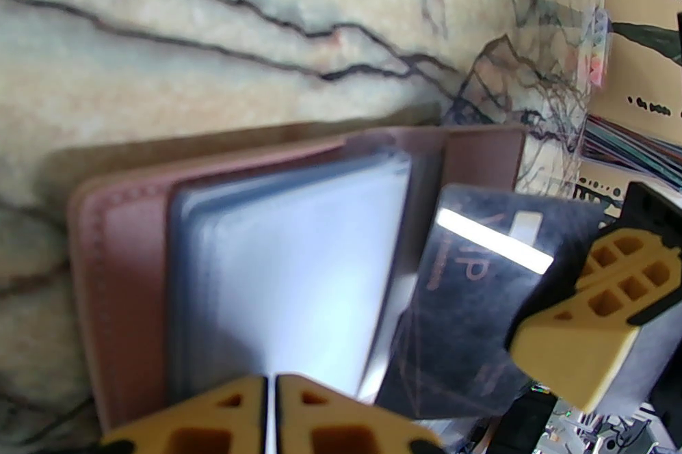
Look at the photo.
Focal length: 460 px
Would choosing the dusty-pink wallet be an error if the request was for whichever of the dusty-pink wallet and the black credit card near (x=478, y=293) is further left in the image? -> no
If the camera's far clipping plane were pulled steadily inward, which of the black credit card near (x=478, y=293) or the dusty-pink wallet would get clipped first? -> the black credit card
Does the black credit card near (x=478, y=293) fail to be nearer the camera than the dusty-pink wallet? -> yes
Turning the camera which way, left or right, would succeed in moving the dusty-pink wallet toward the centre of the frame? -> left
